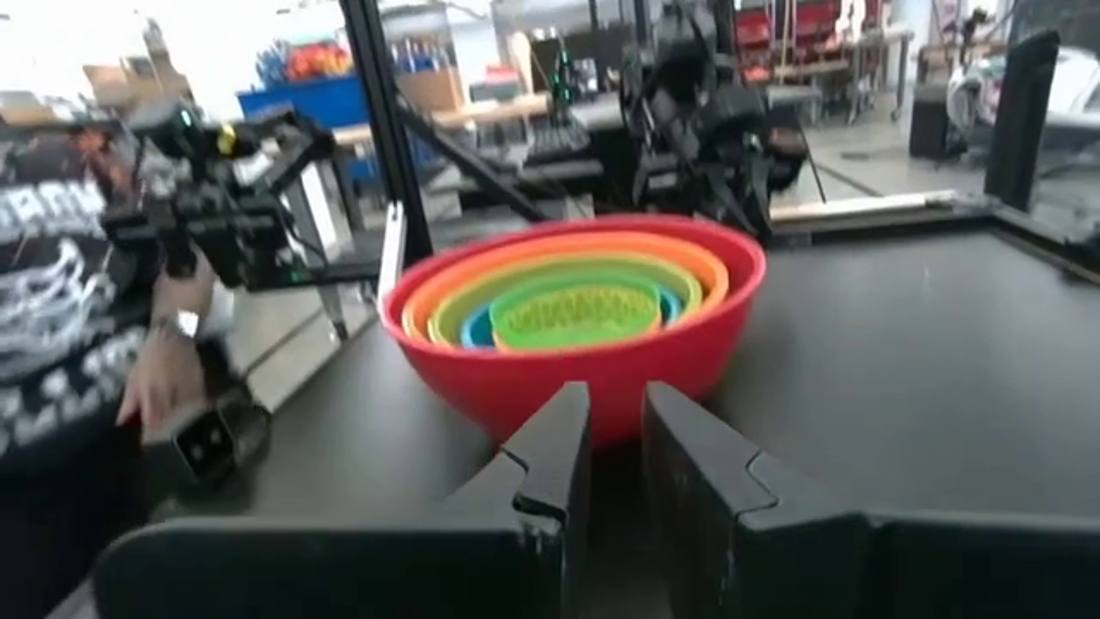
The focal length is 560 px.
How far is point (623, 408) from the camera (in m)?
0.334
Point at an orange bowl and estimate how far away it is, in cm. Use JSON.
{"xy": [666, 248], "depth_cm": 46.4}
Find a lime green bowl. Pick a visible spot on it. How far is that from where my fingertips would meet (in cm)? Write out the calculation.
Where the fingertips would meet: at (605, 406), depth ≈ 10.9 cm
Lime green bowl: at (590, 308), depth ≈ 47.0 cm
Forward = object depth - fingertip depth = 47.0 - 10.9 = 36.1 cm
Right of the fingertips ≈ 2.3 cm
Down from the fingertips ≈ -2.1 cm
Distance = √(forward² + right² + down²) = √(36.1² + 2.3² + (-2.1)²) = 36.2 cm
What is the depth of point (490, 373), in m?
0.323
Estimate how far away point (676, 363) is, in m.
0.322
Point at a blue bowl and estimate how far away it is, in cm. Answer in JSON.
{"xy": [475, 332], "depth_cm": 44.8}
